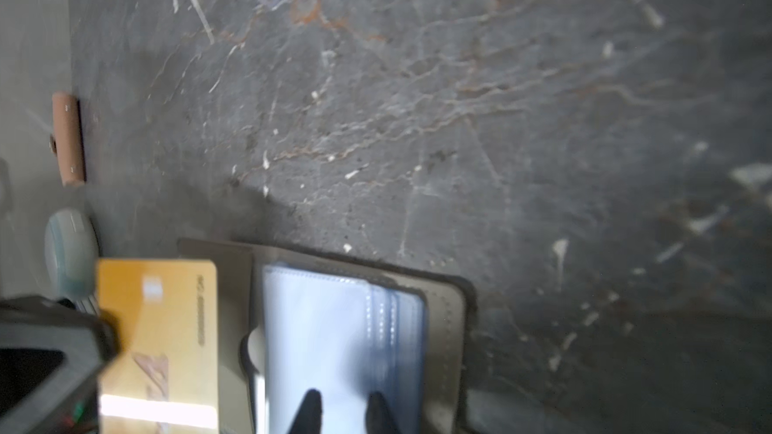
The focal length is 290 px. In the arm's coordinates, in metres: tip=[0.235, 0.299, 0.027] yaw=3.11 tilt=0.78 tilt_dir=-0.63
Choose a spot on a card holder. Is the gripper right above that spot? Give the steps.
Card holder: pixel (442, 318)
Going straight down, the gripper lands at: (377, 383)
Gap right in the picture ≈ 0.024 m
Gap up in the picture ≈ 0.028 m
Picture right, in the arm's axes = (cos(yaw), sin(yaw)) = (cos(3.11), sin(3.11)) = (-1.000, 0.032)
Picture up, in the arm's axes = (-sin(yaw), cos(yaw)) = (-0.032, -1.000)
Move = gap right × picture right + gap up × picture up = 0.024 × (-1.000, 0.032) + 0.028 × (-0.032, -1.000) = (-0.025, -0.027) m
New position = tip + move = (0.235, 0.299) + (-0.025, -0.027) = (0.210, 0.272) m
Distance to move = √((-0.025)² + (-0.027)²) = 0.037 m
Lined up (within 0.02 m)? 0.037 ≥ 0.02, so no
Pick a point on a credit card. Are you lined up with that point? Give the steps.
Credit card: pixel (157, 337)
Going straight down, the gripper lands at: (377, 383)
Gap right in the picture ≈ -0.077 m
Gap up in the picture ≈ 0.010 m
Picture right, in the arm's axes = (cos(yaw), sin(yaw)) = (cos(3.11), sin(3.11)) = (-1.000, 0.032)
Picture up, in the arm's axes = (-sin(yaw), cos(yaw)) = (-0.032, -1.000)
Move = gap right × picture right + gap up × picture up = -0.077 × (-1.000, 0.032) + 0.010 × (-0.032, -1.000) = (0.077, -0.012) m
New position = tip + move = (0.235, 0.299) + (0.077, -0.012) = (0.312, 0.287) m
Distance to move = √(0.077² + (-0.012)²) = 0.078 m
Lined up (within 0.02 m)? 0.078 ≥ 0.02, so no
